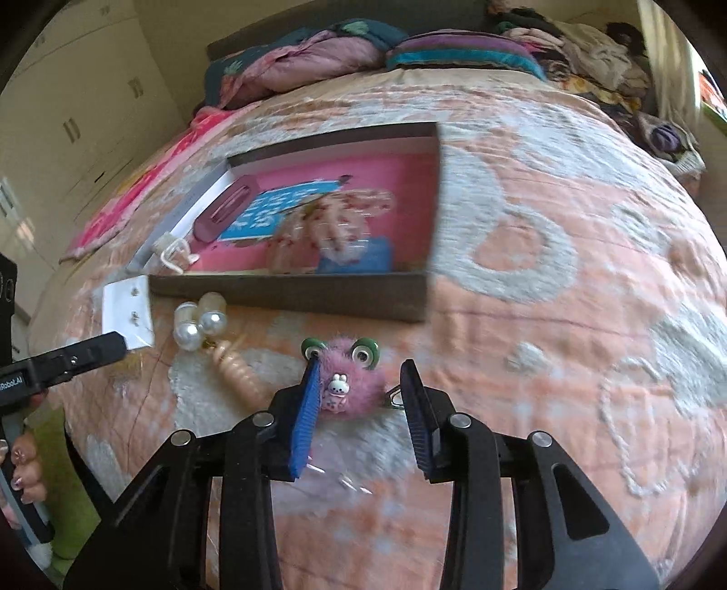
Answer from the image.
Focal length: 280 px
1. Determine whether the surface at (x=552, y=416) is positioned at a distance of less than 20 centimeters from the camera.
(1) Yes
(2) No
1
2. Camera distance of the surface at (x=123, y=287)?
(1) 4.0 centimeters
(2) 6.2 centimeters
(3) 9.5 centimeters
(4) 14.8 centimeters
4
3. How far away does the surface at (x=447, y=195) sit from the point where this was shot?
(1) 6.2 centimeters
(2) 3.3 centimeters
(3) 11.7 centimeters
(4) 22.2 centimeters
4
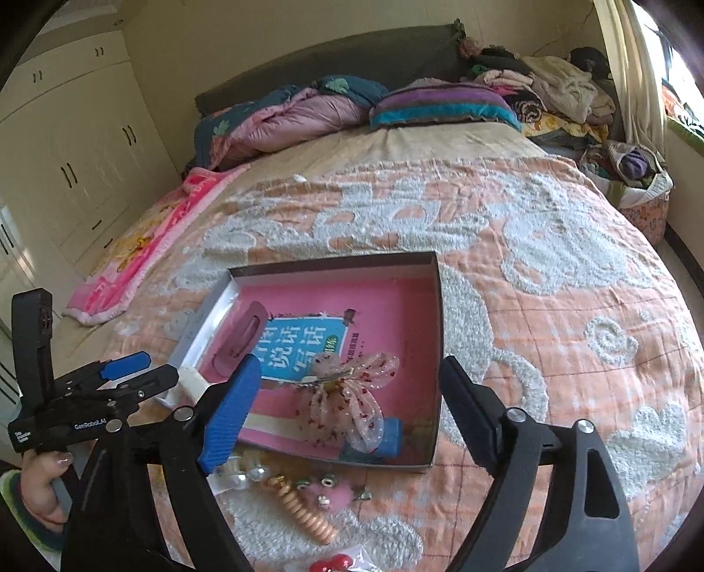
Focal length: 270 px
4. Determine whether the surface at (x=251, y=362) is positioned at a distance of less than 20 centimeters from the camera.
(1) No
(2) Yes
2
5. Camera distance of the surface at (x=197, y=99)?
(1) 84.3 centimeters
(2) 159.9 centimeters
2
6. How far away does the surface at (x=500, y=181) sit from the point where this was shot?
(1) 45.6 centimeters
(2) 28.7 centimeters
1
